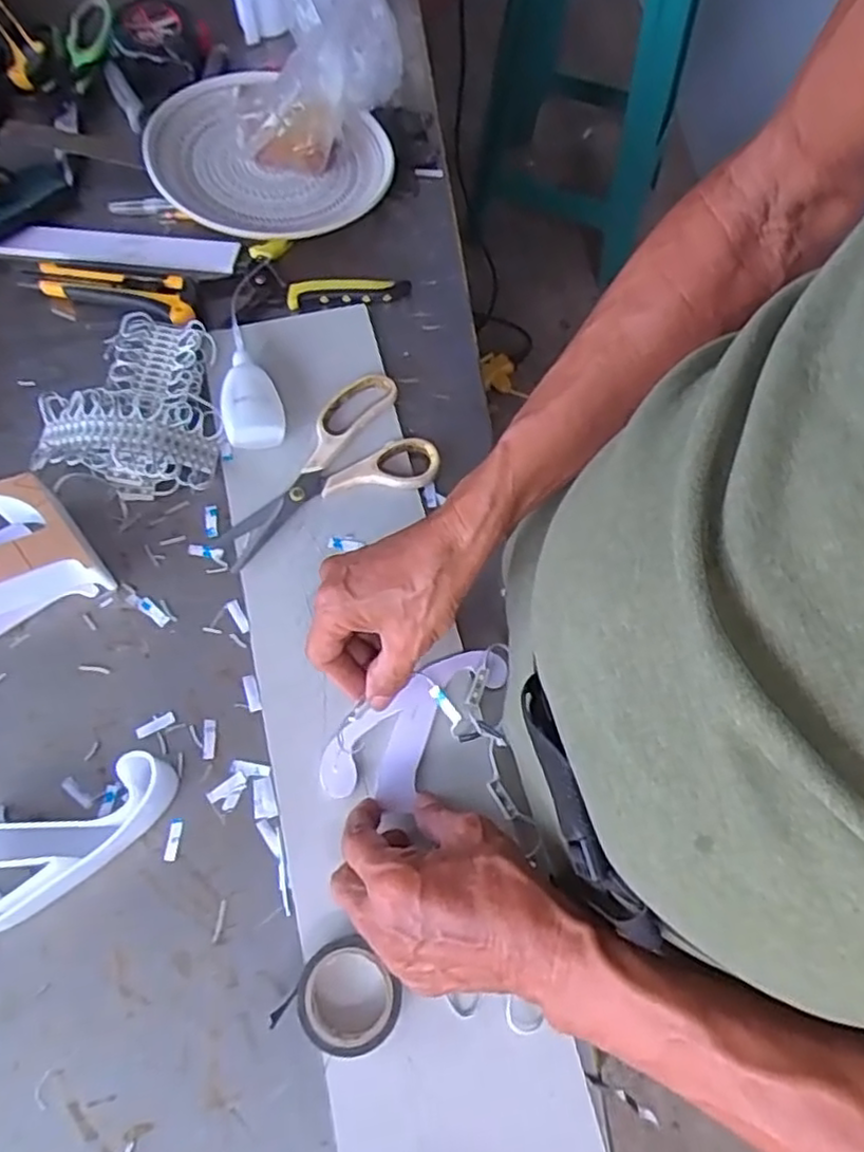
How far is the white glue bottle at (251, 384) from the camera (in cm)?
55.2
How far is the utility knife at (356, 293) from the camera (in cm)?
60.3
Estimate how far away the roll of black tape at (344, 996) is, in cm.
39.8
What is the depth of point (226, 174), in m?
0.604
